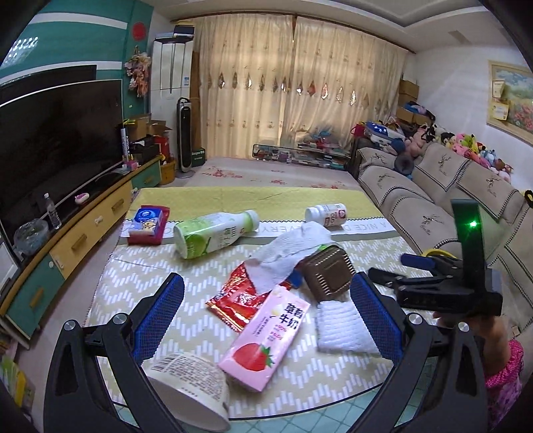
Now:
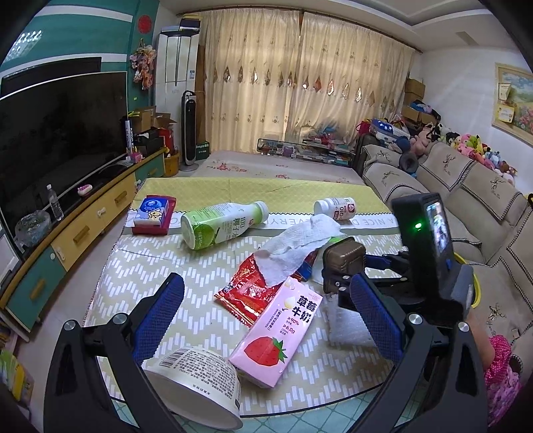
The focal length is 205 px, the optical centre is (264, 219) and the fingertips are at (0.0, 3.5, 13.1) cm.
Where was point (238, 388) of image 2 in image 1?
[227, 391]
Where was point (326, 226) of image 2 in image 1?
[316, 234]
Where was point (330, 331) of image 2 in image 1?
[319, 337]
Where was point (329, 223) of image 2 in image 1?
[319, 231]
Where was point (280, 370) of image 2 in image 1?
[267, 375]
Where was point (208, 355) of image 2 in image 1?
[197, 360]
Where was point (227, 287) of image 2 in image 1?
[218, 295]
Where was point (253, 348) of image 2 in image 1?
[241, 354]
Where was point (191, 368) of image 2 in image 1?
[181, 372]
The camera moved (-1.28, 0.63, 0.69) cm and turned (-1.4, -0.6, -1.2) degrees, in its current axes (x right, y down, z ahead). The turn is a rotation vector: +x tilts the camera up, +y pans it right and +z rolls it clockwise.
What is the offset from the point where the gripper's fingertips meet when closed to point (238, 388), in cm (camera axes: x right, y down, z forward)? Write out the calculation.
Same point in image 1: (227, 391)
Lens distortion: too large to triangulate
Depth by eye ≈ 12.5 cm
Right of the camera ≈ -2.1 cm
Down from the camera ≈ 13.8 cm
From the fingertips = (right, down, depth) - fingertips = (-2.1, 13.8, 12.5) - (0.0, 3.5, 13.1) = (-2.1, 10.3, -0.6) cm
Would closing now pinch that exact spot? no
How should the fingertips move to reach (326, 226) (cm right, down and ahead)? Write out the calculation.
Same point in image 1: (316, 234)
Lens distortion: small
Without the rotation = (316, 234) rotated by (1.4, 0.6, 1.2) degrees = (318, 230)
Shift in x = 318 - 326 = -8 px, too small to triangulate
Depth by eye ≈ 32.7 cm
Right of the camera ≈ 10.3 cm
Down from the camera ≈ 1.1 cm
From the fingertips = (right, down, depth) - fingertips = (10.3, 1.1, 32.7) - (0.0, 3.5, 13.1) = (10.3, -2.4, 19.6) cm
Would closing now pinch that exact spot? no
